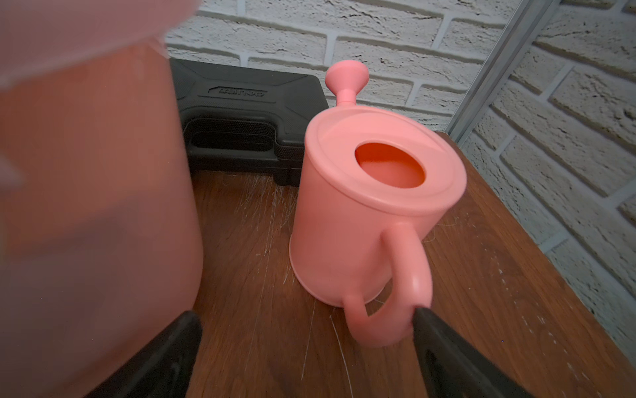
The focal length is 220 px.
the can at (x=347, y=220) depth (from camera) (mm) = 113
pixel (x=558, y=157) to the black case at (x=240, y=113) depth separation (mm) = 45
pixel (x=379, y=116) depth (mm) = 144
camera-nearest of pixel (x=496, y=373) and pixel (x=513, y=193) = pixel (x=496, y=373)
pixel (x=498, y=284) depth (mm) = 215
